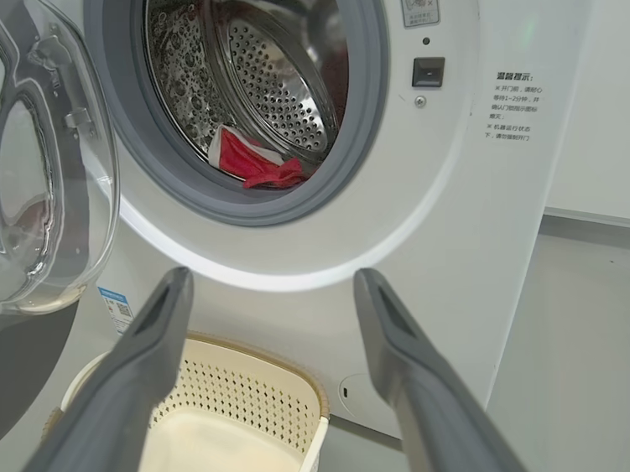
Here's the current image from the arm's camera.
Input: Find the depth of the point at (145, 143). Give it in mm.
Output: 443 millimetres
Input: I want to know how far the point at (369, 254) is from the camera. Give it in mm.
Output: 391 millimetres
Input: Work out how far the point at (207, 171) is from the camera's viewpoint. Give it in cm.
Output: 48.9 centimetres
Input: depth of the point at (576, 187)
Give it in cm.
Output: 85.0 centimetres
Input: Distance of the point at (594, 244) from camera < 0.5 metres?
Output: No
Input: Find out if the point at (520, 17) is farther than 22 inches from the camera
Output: No
